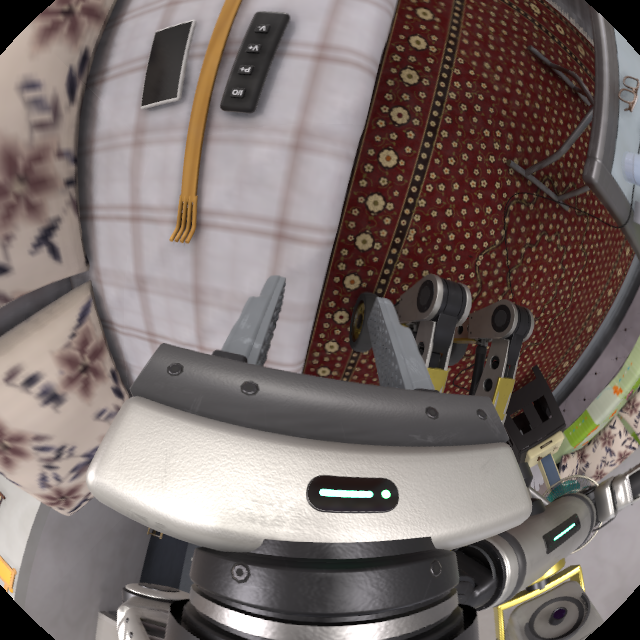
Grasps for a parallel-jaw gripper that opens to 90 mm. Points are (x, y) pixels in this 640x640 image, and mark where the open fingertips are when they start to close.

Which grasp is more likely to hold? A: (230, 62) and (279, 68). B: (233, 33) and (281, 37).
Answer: A

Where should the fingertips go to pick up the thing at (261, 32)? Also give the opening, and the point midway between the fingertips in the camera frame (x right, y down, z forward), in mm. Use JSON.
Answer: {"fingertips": [[230, 59], [281, 63]], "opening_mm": 73, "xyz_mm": [-84, -338, 191]}

